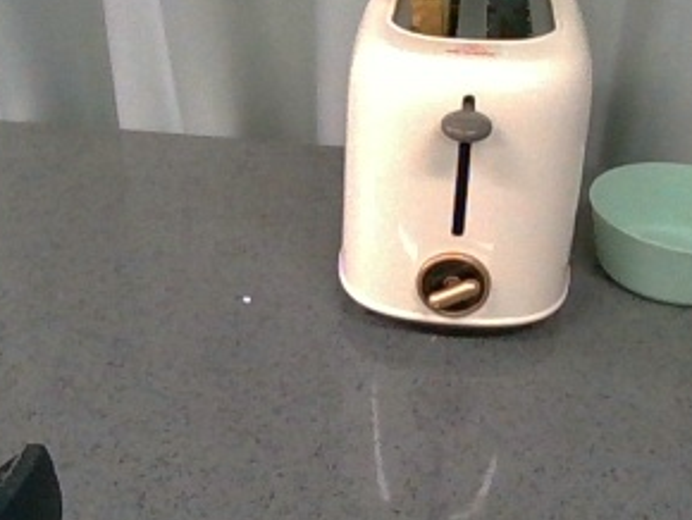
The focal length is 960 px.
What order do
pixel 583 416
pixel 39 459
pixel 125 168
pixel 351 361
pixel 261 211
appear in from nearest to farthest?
pixel 39 459 → pixel 583 416 → pixel 351 361 → pixel 261 211 → pixel 125 168

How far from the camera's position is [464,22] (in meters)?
0.542

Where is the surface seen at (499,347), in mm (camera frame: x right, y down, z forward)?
(87, 50, 541)

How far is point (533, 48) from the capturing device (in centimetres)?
47.9

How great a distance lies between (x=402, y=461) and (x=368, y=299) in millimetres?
114

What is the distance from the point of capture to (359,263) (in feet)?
1.758

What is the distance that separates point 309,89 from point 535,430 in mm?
391

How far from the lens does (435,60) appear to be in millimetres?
469

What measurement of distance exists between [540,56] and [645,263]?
0.521 ft

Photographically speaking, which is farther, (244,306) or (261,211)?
(261,211)

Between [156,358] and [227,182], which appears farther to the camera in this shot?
[227,182]

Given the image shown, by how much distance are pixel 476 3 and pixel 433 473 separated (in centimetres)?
28.8

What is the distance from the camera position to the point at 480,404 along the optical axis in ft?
1.624

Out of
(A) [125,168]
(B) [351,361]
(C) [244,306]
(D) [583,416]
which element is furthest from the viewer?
(A) [125,168]

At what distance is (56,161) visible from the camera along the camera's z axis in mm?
763

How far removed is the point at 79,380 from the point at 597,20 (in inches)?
17.74

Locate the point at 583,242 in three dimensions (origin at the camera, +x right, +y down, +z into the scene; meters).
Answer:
(0.160, -0.012, 0.645)

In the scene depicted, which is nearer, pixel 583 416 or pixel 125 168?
pixel 583 416

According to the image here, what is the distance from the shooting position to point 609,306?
580 mm

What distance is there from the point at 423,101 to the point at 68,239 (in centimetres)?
29.6

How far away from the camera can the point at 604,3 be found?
0.700 metres

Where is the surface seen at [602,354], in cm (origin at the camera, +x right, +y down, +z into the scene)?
(14.4, 5.3, 53.5)

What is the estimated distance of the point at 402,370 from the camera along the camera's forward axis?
0.519 metres
